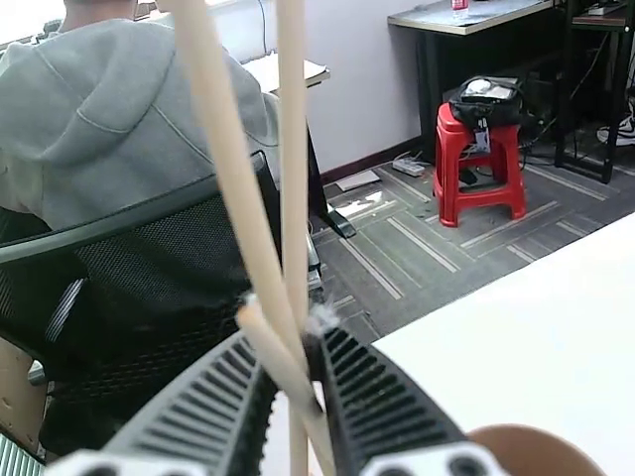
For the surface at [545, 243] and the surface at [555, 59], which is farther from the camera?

the surface at [555, 59]

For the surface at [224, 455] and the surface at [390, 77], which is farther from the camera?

the surface at [390, 77]

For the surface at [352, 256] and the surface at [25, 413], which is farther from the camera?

the surface at [352, 256]

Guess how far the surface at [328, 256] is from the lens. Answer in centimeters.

about 168 centimetres

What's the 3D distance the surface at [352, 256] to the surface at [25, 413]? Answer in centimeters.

about 107 centimetres

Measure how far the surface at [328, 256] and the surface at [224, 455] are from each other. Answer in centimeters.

about 160 centimetres

